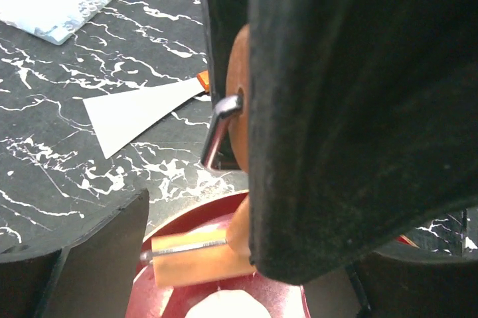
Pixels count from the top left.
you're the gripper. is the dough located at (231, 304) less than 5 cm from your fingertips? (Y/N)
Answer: N.
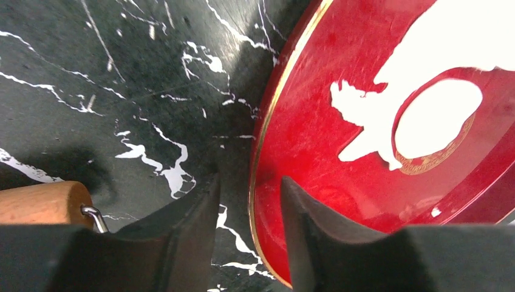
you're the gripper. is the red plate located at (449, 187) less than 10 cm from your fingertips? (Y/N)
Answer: N.
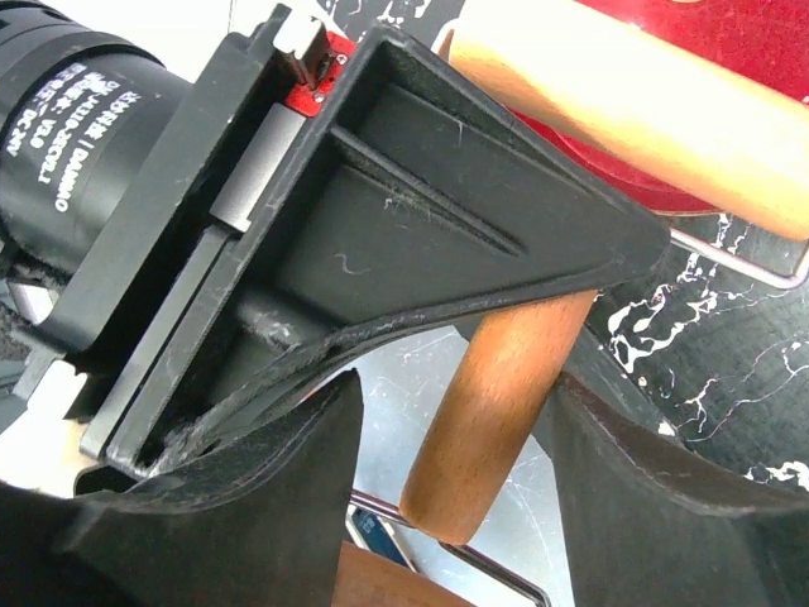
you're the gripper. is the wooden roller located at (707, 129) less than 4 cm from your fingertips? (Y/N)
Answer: N.
